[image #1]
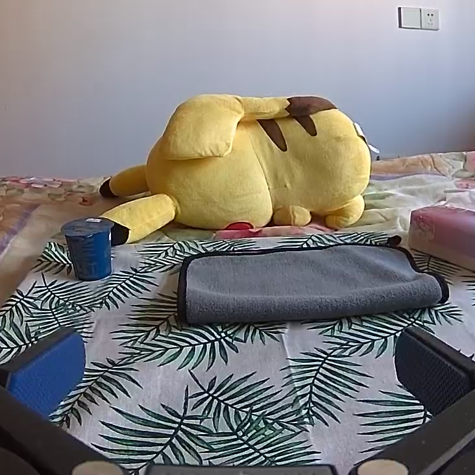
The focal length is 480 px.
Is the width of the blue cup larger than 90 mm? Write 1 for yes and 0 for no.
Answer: 0
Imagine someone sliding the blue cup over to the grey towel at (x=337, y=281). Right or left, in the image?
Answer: right
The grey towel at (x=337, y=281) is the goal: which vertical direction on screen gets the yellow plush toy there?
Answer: down
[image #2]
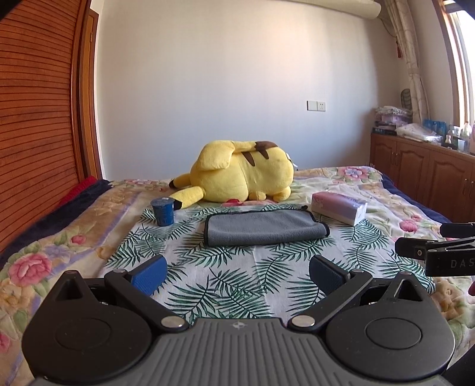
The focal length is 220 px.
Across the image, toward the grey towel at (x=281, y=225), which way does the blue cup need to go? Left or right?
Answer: right
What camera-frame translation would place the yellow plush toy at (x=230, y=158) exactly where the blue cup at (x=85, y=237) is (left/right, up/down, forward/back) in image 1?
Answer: 167 mm to the left / 116 mm down / 198 mm back
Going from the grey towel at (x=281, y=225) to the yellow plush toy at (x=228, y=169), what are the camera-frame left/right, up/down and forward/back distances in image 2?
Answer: 141 mm to the left / 171 mm up / 205 mm forward
